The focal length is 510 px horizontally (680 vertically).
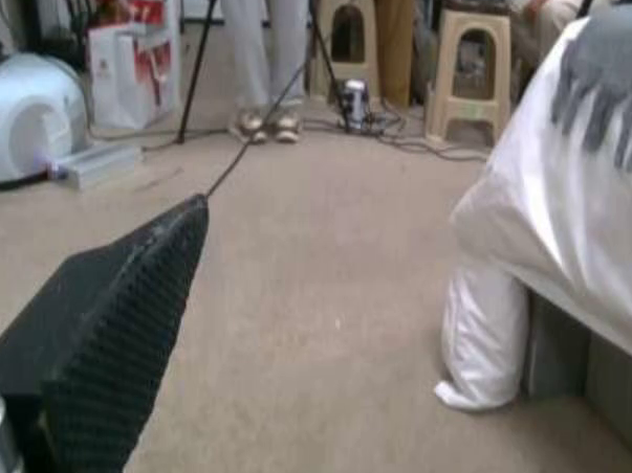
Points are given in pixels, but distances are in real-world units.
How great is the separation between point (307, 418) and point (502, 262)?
38.1cm

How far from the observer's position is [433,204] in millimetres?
1603

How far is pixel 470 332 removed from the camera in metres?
0.88

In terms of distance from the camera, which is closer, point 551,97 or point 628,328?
point 628,328

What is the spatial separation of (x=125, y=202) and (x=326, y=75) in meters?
1.21

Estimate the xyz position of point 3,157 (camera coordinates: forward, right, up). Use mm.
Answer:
(1494, -823, 162)

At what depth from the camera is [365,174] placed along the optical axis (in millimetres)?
1804

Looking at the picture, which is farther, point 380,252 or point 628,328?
point 380,252

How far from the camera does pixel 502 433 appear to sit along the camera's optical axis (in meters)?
0.84

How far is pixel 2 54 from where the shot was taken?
1.56 meters

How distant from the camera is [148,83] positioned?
6.764 ft

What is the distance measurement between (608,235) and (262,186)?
117.8 centimetres

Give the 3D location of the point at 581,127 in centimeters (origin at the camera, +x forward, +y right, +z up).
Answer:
(68.0, 37.8, 11.7)

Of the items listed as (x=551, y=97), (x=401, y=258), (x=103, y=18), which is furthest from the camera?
(x=103, y=18)

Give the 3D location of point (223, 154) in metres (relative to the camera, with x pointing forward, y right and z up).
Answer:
(1.885, -0.317, 0.223)

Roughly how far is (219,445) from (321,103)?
5.835 feet

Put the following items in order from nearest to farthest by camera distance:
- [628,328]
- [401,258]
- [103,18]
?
[628,328] → [401,258] → [103,18]

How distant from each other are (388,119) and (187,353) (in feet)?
5.05

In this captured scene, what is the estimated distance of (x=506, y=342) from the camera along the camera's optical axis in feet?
2.81

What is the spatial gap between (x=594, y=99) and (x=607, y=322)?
231 millimetres

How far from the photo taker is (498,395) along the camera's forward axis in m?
0.87

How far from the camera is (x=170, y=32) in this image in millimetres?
2177
